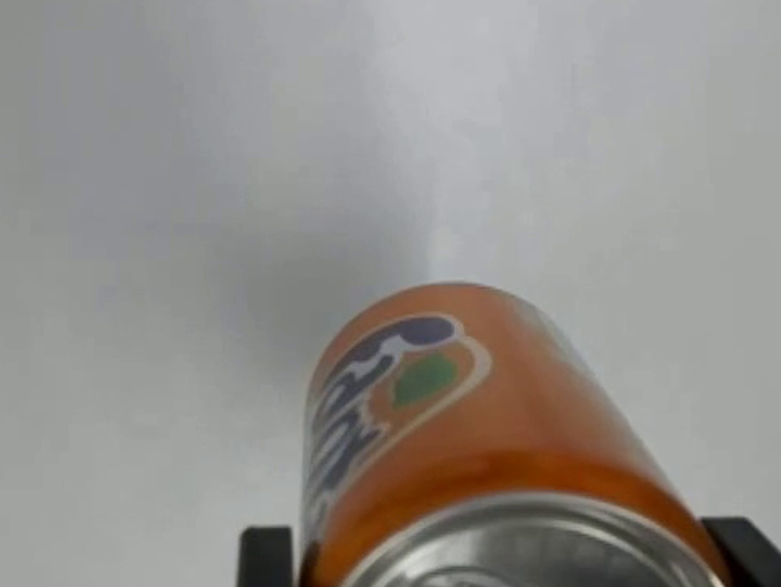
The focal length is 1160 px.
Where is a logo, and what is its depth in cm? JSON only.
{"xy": [418, 362], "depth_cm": 17.8}
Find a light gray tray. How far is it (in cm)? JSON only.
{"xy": [27, 152], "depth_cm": 26.5}
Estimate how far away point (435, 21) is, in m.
0.267
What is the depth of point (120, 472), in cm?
29.6
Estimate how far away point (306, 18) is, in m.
0.262
